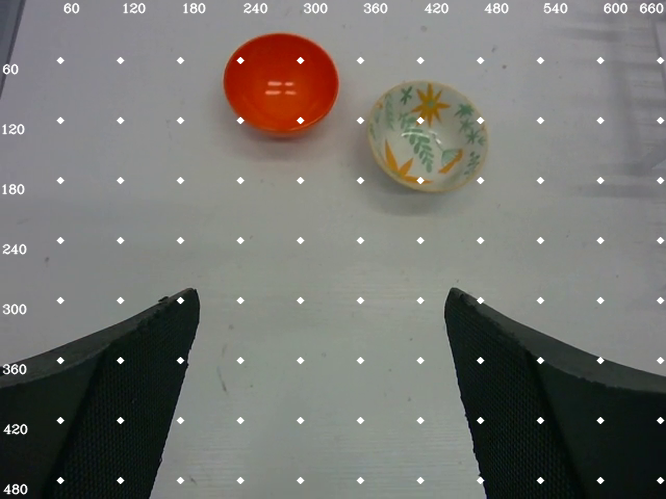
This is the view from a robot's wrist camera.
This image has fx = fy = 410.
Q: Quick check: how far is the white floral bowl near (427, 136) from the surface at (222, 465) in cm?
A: Roughly 38.6 centimeters.
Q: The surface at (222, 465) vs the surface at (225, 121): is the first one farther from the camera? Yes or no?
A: No.
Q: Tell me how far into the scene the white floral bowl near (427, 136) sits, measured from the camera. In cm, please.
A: Roughly 44.6 centimeters.
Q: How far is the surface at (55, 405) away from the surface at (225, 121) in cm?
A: Roughly 41.3 centimeters.
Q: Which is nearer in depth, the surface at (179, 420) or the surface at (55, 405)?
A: The surface at (55, 405).
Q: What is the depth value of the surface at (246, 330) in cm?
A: Roughly 38.9 centimeters.
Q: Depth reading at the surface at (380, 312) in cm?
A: Roughly 40.4 centimeters.
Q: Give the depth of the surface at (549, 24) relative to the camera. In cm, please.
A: Roughly 51.3 centimeters.
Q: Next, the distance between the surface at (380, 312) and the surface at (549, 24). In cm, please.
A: Roughly 43.3 centimeters.
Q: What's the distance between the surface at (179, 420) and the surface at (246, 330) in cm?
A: Roughly 9.9 centimeters.
